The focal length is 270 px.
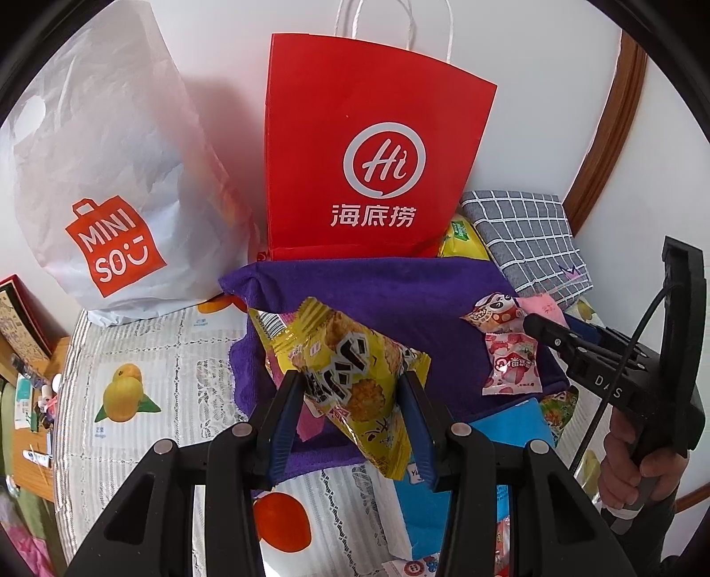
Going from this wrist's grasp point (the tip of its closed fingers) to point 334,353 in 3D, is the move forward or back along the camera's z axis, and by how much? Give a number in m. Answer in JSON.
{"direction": "back", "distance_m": 0.024}

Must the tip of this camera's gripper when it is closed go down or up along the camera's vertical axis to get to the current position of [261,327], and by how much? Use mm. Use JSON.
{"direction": "up", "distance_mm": 21}

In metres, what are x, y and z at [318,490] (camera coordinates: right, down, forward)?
(-0.025, 0.145, 0.182)

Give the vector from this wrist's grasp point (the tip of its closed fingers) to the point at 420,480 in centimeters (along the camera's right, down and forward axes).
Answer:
(4.5, 7.5, 1.5)

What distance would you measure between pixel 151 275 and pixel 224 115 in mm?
198

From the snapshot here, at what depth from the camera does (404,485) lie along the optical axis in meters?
0.144

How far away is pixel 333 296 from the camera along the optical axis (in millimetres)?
311

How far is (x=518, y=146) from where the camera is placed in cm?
35.8

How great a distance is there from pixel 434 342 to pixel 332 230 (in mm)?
167

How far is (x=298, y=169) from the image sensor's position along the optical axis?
222 mm

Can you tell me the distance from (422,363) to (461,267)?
0.834ft

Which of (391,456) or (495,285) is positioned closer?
(391,456)

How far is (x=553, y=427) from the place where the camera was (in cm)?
19.4

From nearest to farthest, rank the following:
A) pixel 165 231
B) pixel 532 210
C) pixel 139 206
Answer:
pixel 139 206 < pixel 165 231 < pixel 532 210

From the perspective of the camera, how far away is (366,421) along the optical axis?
0.108m

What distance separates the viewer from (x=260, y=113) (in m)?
0.246

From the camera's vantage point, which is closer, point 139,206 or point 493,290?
point 139,206

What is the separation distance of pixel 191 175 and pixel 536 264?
0.492m

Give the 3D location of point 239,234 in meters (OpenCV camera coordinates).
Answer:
(-0.119, -0.080, 0.270)

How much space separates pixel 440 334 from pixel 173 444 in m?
0.284

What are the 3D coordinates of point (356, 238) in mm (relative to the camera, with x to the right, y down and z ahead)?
(8, -80, 303)

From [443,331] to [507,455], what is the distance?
24.5 centimetres

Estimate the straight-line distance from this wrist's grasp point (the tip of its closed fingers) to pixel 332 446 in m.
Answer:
0.084

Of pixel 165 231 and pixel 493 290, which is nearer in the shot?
pixel 165 231

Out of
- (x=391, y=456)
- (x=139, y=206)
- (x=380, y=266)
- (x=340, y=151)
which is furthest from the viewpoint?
(x=380, y=266)

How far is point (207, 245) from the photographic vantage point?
230 millimetres

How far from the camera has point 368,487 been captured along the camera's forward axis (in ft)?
0.616
